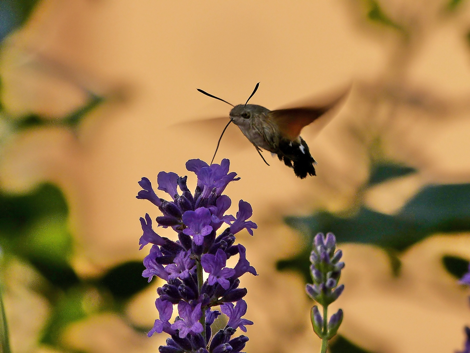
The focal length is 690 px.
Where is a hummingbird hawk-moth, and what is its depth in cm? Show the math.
Location: (277, 130)
Edge pixels: (197, 89), (315, 162)
Size in the image = √((315 − 197)² + (162 − 89)²) = 139 px
Real size ≈ 4.4 cm
Depth = focal length × real size ÷ size in the image = 690 × 4.4 ÷ 139 = 21.8 cm
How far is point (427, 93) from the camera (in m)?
0.308
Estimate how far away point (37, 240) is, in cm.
28.5
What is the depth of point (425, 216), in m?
0.265
